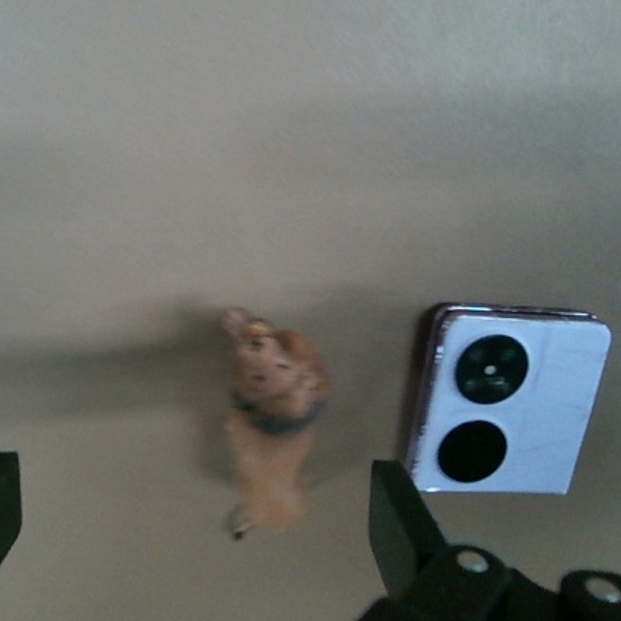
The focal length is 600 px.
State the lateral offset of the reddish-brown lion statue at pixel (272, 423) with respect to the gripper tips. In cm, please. Just about 2.3cm right.
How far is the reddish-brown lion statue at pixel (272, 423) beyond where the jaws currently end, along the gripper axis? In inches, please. Close to 1.2in.
